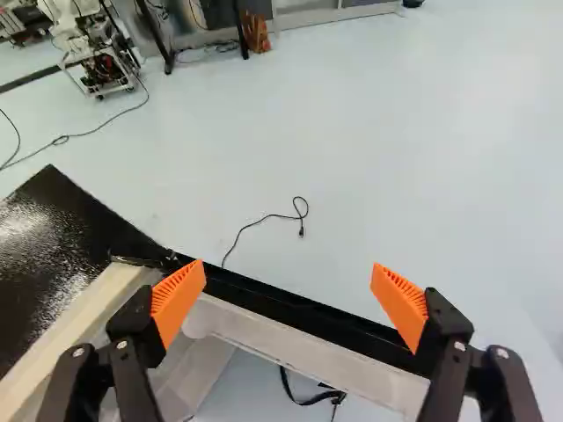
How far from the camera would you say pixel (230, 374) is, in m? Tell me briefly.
Close to 0.882 metres.
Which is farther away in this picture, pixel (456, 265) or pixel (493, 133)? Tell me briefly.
Looks like pixel (493, 133).
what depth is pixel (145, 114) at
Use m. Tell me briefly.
It's 1.965 metres away.
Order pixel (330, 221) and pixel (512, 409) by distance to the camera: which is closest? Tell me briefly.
Pixel (512, 409) is closer to the camera.
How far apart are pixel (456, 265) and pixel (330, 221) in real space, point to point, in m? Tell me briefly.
About 0.691 metres apart.
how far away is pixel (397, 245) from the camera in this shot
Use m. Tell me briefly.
Somewhere near 1.164 metres.
